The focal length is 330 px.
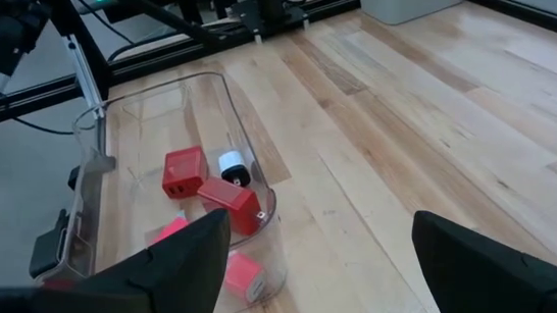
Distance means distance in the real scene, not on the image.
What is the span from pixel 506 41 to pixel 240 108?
441 millimetres

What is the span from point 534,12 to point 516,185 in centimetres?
39.9

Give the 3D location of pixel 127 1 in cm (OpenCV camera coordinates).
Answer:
(-26.1, -26.7, 58.8)

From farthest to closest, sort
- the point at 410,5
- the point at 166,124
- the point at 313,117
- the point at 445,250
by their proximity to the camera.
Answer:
the point at 410,5, the point at 166,124, the point at 313,117, the point at 445,250

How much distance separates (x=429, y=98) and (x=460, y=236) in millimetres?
415

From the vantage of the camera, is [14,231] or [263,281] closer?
[263,281]

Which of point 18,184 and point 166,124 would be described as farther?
point 18,184

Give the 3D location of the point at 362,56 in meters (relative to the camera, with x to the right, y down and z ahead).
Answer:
(0.145, -0.171, 0.566)

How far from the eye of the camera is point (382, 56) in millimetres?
554

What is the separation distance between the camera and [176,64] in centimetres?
67.6

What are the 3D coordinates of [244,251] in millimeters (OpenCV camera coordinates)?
(-31, 86, 298)

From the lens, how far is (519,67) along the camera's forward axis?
463mm

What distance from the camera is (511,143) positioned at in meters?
0.363

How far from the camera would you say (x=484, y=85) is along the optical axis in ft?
1.469

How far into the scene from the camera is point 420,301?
10.19 inches

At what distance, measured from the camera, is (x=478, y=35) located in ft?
1.799

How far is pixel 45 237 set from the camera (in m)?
0.318

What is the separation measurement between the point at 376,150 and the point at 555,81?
270mm

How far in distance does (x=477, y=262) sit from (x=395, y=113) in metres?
0.393

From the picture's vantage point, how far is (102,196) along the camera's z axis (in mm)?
428

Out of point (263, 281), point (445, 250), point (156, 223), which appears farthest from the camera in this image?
point (156, 223)

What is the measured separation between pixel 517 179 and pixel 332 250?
20.5cm

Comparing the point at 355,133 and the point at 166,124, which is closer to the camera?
the point at 355,133
